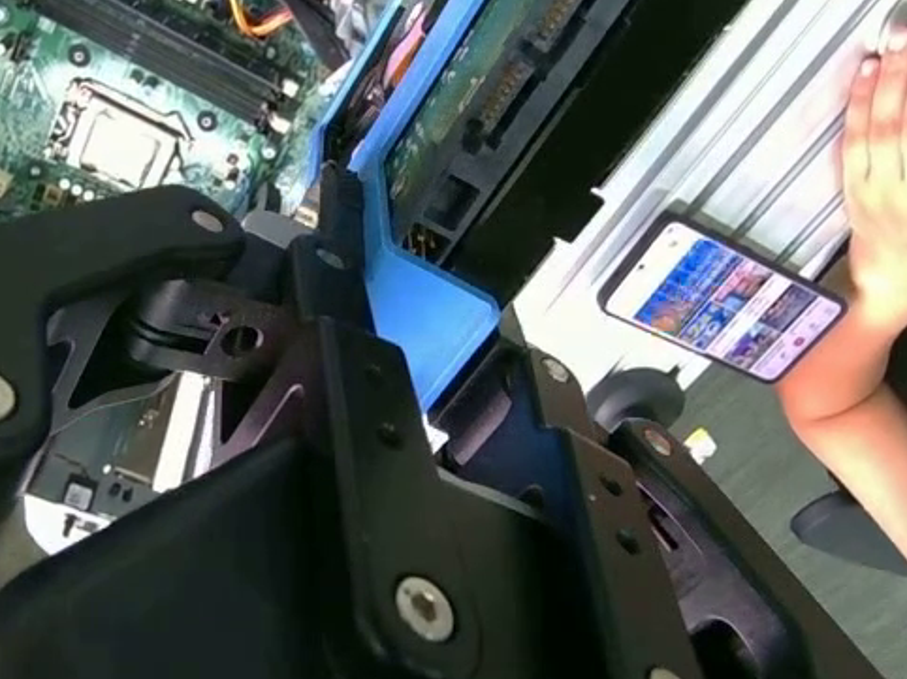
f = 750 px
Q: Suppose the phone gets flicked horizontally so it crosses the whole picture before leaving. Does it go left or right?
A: left
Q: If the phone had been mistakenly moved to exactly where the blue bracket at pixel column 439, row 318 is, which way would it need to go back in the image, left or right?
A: right
